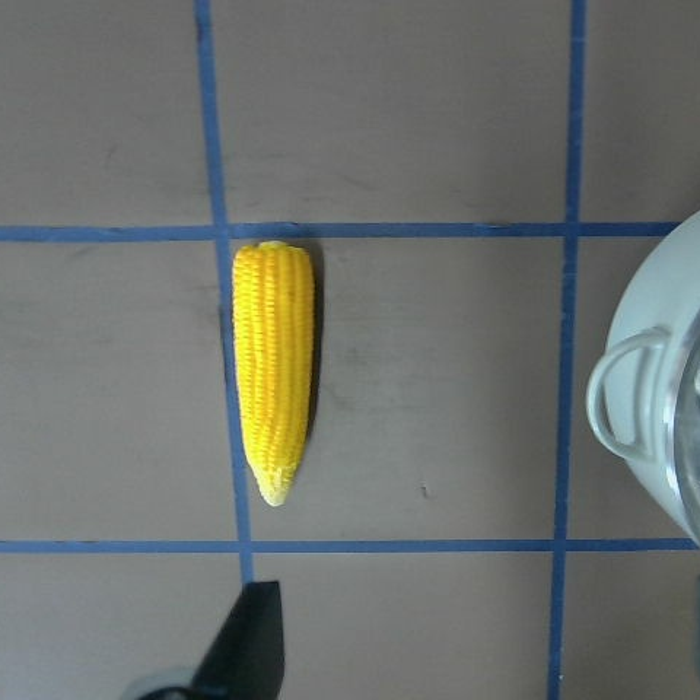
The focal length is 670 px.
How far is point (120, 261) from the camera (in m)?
0.468
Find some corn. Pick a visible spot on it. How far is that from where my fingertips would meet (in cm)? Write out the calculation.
Where the fingertips would meet: at (482, 594), depth ~ 16.0 cm
Corn: at (271, 312), depth ~ 43.2 cm
Forward = object depth - fingertip depth = 43.2 - 16.0 = 27.2 cm
Right of the fingertips ~ -11.4 cm
Down from the fingertips ~ -8.2 cm
Straight-line distance = sqrt(forward**2 + right**2 + down**2) = sqrt(27.2**2 + (-11.4)**2 + (-8.2)**2) = 30.6 cm
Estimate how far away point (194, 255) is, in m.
0.468
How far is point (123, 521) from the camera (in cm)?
51.0
